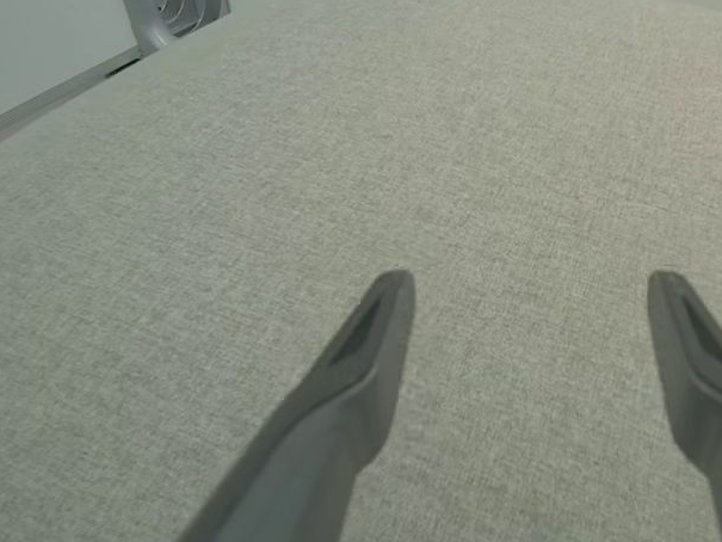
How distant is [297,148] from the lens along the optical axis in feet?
0.852

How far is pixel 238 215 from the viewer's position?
0.236 metres

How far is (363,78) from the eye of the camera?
0.980 feet

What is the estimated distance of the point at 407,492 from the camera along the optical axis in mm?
165

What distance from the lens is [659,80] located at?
0.283 m

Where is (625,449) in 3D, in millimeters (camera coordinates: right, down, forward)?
(76, 53, 159)

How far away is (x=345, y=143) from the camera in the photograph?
0.259 meters

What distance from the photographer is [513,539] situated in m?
0.153

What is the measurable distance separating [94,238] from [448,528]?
0.163 metres

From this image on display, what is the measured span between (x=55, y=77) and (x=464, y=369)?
835 millimetres

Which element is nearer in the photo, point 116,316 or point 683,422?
point 683,422

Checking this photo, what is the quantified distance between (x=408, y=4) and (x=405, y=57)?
0.080 m

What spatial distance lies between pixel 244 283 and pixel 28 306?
6.9 cm

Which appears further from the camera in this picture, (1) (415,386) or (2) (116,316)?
(2) (116,316)

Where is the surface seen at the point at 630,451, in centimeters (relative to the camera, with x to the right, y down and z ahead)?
(7.7, 5.4, 15.8)

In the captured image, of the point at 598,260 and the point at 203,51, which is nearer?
the point at 598,260

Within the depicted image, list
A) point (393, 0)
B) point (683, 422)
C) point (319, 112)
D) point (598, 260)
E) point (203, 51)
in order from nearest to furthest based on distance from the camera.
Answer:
point (683, 422) < point (598, 260) < point (319, 112) < point (203, 51) < point (393, 0)

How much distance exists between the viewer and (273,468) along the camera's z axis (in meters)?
0.074

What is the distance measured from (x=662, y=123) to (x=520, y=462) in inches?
7.23

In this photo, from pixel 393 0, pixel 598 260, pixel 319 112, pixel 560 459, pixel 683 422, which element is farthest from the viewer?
pixel 393 0

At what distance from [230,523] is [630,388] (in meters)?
0.140

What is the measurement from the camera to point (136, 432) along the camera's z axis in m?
0.188

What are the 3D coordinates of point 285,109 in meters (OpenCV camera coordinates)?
(-0.033, -0.074, 0.282)
